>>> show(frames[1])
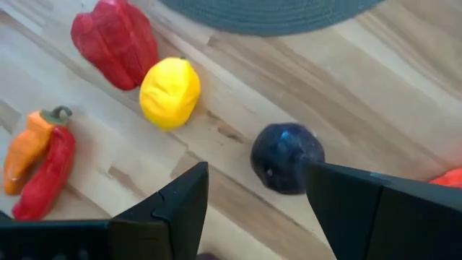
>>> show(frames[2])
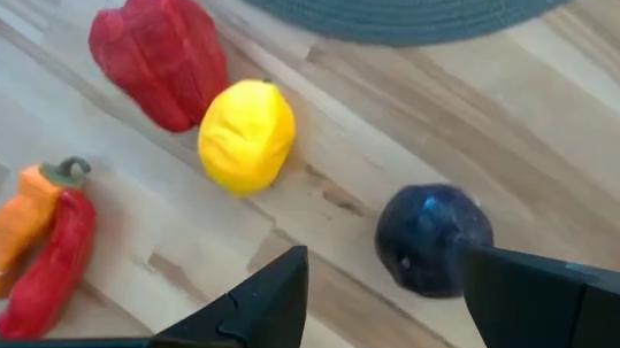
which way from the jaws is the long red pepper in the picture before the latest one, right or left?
Left.
